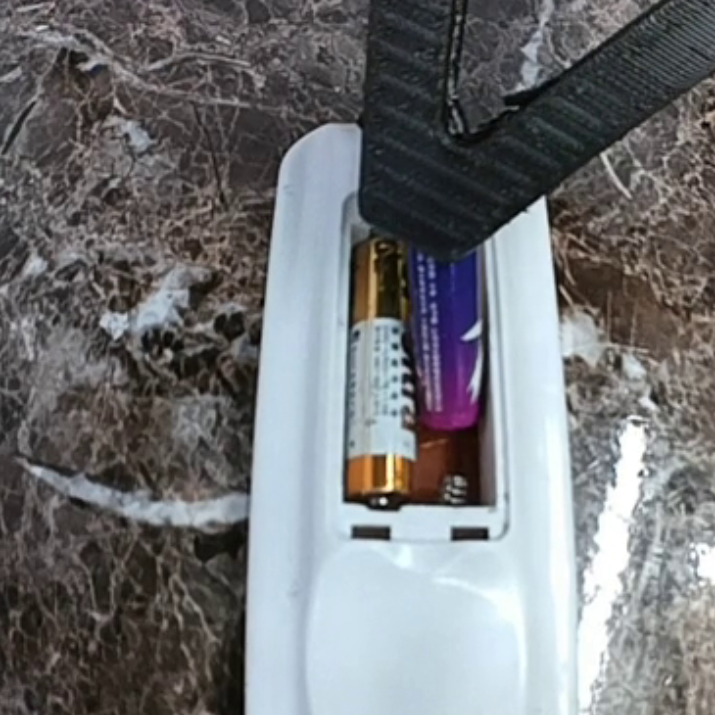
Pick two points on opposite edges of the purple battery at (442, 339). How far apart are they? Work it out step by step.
Actual size ≈ 1.0 cm
Opposite edges: (412, 339), (482, 339)
Size in the image = 482 - 412 = 70 px
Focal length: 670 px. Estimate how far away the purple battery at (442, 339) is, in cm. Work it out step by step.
Depth = focal length * actual size / size in the image = 670 * 1.0 / 70 = 9.6 cm
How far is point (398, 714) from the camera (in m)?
0.083
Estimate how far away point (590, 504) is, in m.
0.116
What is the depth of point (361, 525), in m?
0.090
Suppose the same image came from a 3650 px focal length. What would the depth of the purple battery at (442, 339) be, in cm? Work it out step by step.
Depth = focal length * actual size / size in the image = 3650 * 1.0 / 70 = 52.1 cm
